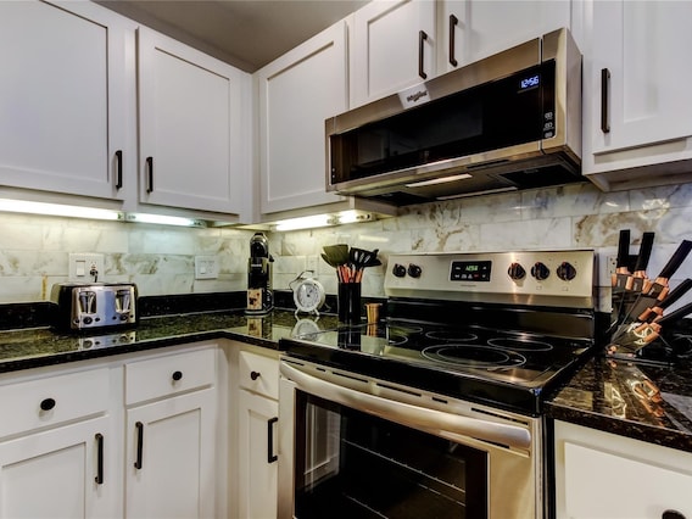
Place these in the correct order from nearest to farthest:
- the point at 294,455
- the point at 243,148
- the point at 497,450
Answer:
the point at 497,450, the point at 294,455, the point at 243,148

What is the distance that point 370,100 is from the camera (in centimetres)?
149

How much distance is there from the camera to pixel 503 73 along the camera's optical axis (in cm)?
106

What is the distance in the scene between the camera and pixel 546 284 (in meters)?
1.27

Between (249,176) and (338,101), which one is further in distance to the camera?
(249,176)

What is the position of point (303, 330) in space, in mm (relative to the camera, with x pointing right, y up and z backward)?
(-160, -271, -1483)

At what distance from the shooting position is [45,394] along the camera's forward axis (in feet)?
3.79

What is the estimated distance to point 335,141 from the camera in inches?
59.8

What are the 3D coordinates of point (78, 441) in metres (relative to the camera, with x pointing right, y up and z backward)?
(-0.83, -0.56, -1.21)

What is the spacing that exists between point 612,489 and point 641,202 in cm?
86

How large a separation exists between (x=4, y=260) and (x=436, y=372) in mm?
1694

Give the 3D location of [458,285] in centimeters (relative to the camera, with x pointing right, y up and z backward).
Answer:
(43, -10, -148)

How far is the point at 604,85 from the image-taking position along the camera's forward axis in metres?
0.99

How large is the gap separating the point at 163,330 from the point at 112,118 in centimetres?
86

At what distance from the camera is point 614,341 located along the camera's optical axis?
3.61 ft

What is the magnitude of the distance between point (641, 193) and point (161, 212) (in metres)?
1.79

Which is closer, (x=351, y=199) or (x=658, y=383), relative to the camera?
(x=658, y=383)

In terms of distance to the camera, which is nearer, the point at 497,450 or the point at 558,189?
the point at 497,450

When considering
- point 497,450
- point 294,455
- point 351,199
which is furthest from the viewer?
point 351,199

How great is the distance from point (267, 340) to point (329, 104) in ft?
3.30

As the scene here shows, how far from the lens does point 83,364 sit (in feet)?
4.03

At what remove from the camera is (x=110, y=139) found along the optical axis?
5.05 ft

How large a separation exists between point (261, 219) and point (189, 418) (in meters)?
0.98
